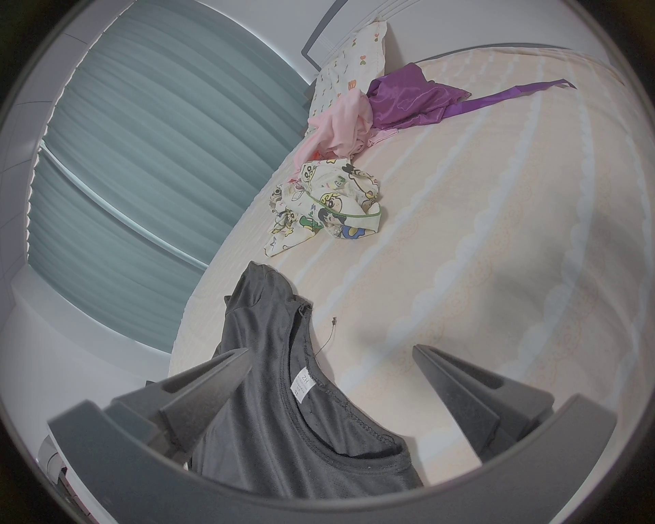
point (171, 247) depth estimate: 123.1 cm
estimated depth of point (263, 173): 130.6 cm
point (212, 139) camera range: 101.5 cm
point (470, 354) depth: 8.5 cm
